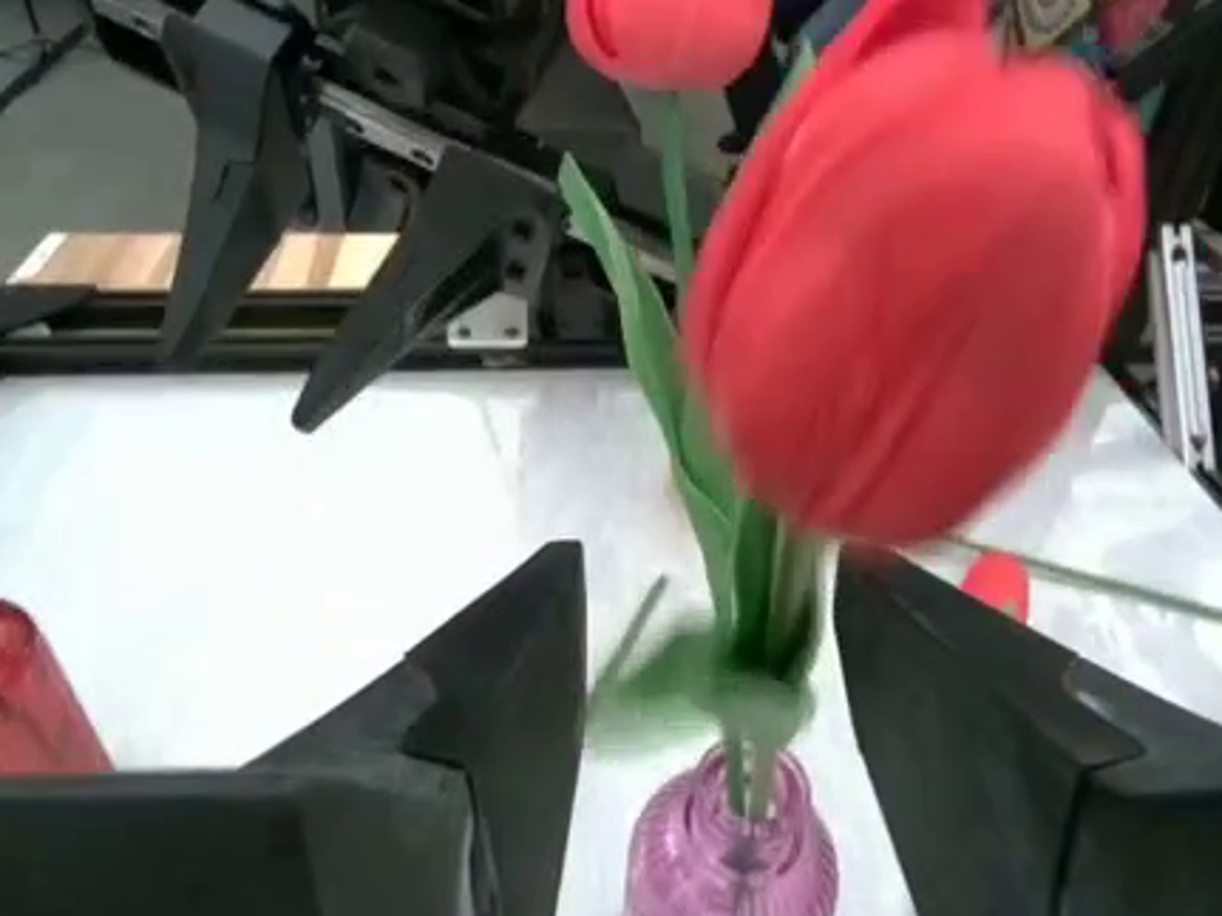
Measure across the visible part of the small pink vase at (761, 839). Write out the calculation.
True size ≈ 5.6 cm
Opposite edges: (633, 839), (832, 839)
Apparent size = 832 - 633 = 199 px
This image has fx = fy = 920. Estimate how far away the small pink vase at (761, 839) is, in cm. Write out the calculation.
Distance = focal length * true size / apparent size = 920 * 5.6 / 199 = 25.9 cm
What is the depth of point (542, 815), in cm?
7.9
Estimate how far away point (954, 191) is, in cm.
6.8
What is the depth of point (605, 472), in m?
0.516
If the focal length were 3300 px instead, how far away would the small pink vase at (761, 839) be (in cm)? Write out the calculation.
Distance = focal length * true size / apparent size = 3300 * 5.6 / 199 = 92.9 cm
